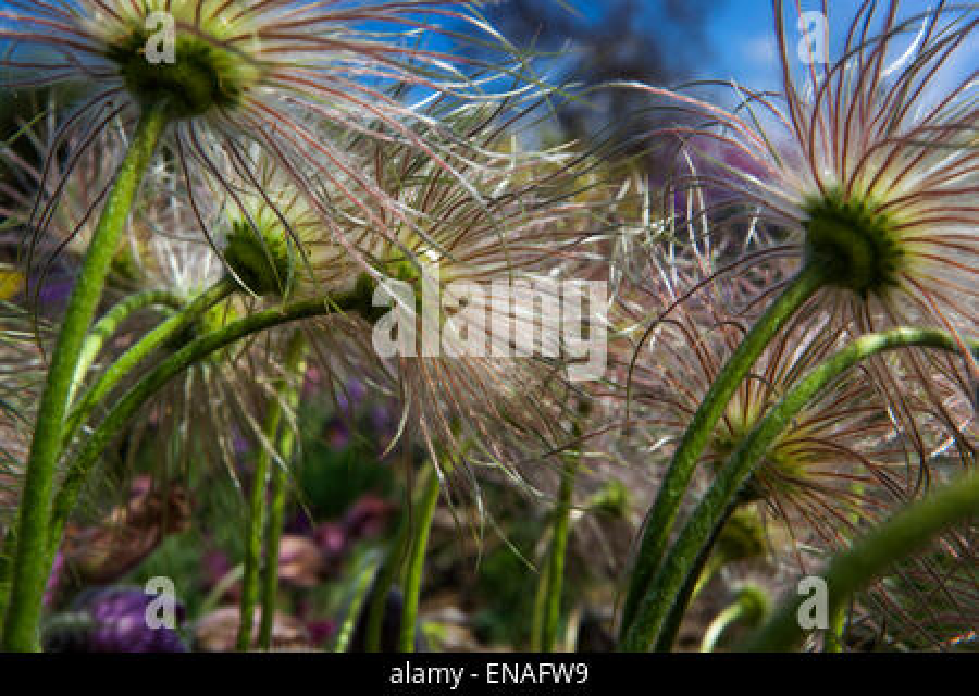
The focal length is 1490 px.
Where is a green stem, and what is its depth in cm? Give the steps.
Location: (703, 436)
Edges: (621, 631), (808, 266)
Span in pixels = sqrt((808 - 621)^2 + (631 - 266)^2) = 410 px
Physical span ≈ 3.7 cm
Depth = focal length * physical span / span in pixels = 1490 * 3.7 / 410 = 13.4 cm
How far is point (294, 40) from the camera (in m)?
0.142
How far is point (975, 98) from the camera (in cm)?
15.0
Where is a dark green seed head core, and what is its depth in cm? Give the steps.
Location: (853, 244)
Edges: (814, 201), (890, 283)
Span in pixels = sqrt((890 - 814)^2 + (283 - 201)^2) = 112 px
Physical span ≈ 1.1 cm
Depth = focal length * physical span / span in pixels = 1490 * 1.1 / 112 = 14.6 cm
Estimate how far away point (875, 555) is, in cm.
10.8
